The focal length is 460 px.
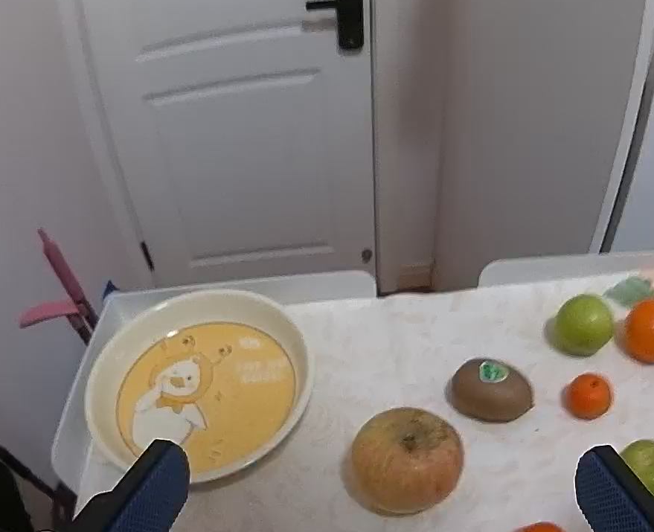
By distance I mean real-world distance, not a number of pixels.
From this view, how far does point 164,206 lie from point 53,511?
90.3 cm

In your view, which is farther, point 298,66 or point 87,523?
point 298,66

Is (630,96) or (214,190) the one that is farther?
(214,190)

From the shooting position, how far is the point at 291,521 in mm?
277

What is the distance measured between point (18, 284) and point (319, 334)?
0.788m

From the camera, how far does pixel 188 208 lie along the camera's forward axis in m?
1.344

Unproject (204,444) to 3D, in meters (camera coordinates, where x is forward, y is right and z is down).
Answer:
(0.327, -0.097, 0.134)

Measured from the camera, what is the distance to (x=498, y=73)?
75.1cm

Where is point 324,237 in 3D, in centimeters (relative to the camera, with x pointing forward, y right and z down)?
(143.8, -0.8, -8.9)

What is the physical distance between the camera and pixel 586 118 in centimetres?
48.0

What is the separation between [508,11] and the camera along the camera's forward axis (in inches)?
25.61

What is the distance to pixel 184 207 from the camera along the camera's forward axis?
4.394 ft

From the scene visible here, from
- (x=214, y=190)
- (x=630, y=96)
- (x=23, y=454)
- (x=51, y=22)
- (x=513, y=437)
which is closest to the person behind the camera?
(x=513, y=437)

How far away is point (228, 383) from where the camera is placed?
0.373 m

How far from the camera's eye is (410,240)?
4.755 ft

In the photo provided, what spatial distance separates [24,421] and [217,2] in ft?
3.438

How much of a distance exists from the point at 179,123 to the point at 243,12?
34.9 cm

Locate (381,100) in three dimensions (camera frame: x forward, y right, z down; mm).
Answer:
(1164, 134, -443)

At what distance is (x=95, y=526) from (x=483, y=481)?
0.937 feet

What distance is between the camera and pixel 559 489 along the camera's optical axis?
0.267 meters

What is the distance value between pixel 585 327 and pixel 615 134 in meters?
0.239

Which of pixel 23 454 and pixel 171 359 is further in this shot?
pixel 23 454

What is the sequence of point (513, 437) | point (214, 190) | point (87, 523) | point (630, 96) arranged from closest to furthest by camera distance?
point (87, 523)
point (513, 437)
point (630, 96)
point (214, 190)
